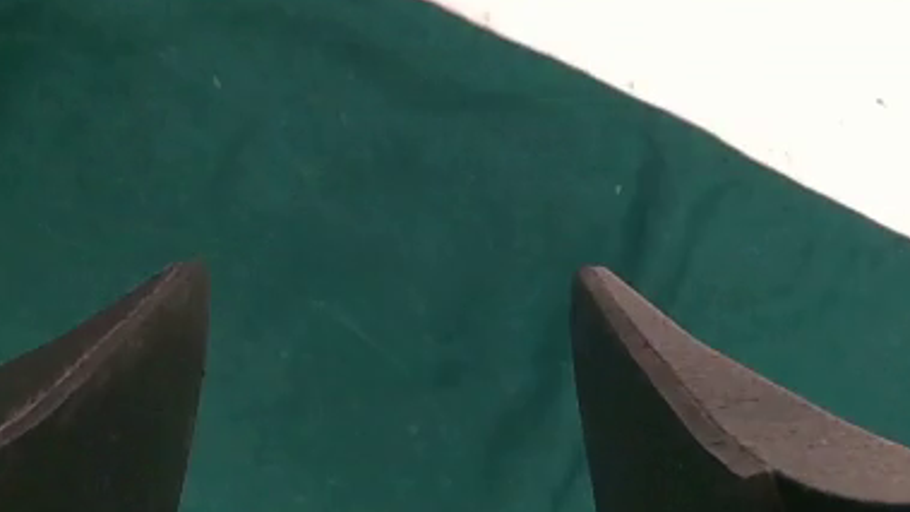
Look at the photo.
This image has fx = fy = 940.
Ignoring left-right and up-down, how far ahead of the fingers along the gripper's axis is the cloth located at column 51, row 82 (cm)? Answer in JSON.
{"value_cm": 12}
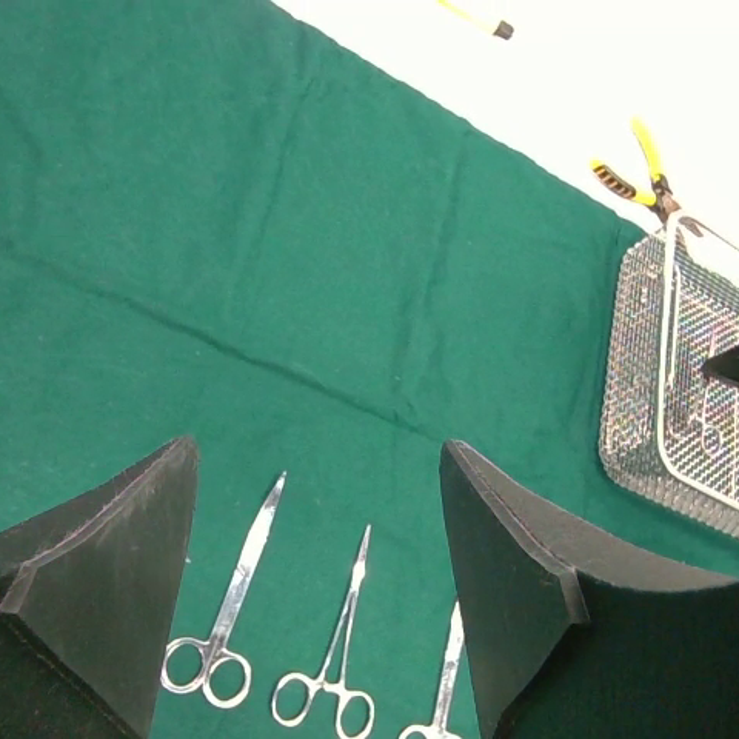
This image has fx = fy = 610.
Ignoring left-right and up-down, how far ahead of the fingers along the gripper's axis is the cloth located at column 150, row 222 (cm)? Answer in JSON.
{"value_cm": 25}
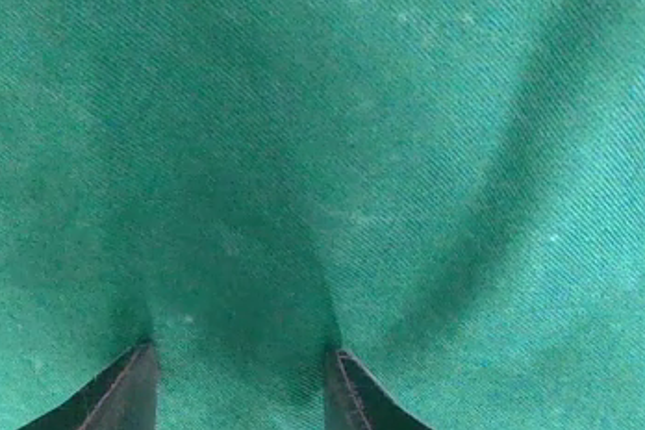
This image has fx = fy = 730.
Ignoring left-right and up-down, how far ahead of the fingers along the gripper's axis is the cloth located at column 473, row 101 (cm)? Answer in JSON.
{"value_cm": 2}
